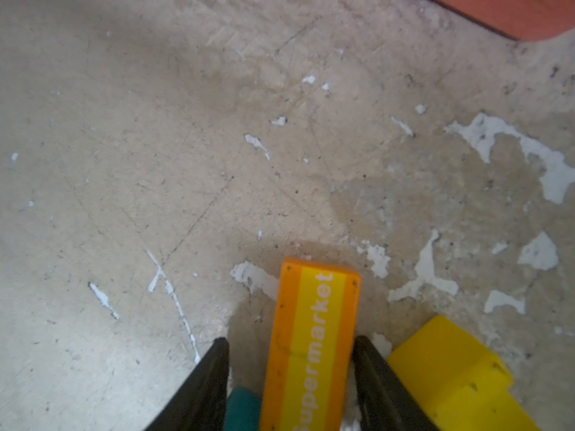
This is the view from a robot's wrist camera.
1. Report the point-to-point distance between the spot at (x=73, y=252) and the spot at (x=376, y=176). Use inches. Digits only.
5.1
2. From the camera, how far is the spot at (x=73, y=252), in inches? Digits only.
4.1
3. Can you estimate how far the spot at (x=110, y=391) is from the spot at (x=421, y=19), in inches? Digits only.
7.6
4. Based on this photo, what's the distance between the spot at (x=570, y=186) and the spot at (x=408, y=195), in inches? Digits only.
2.5
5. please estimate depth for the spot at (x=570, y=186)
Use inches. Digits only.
3.7
